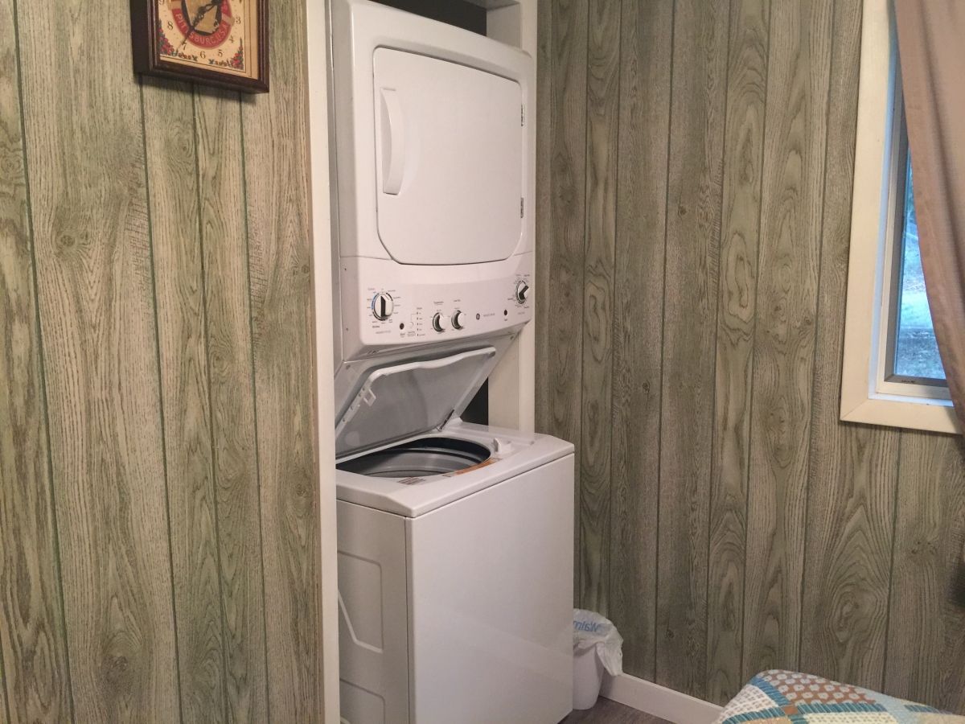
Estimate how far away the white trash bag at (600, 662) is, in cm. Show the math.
Endpoints: (588, 610), (588, 710)
Physical span ≈ 29.2 cm
Span in the image = 710 - 610 = 100 px
Focal length ≈ 880 px
Depth = focal length × physical span / span in the image = 880 × 29.2 / 100 = 257.0 cm
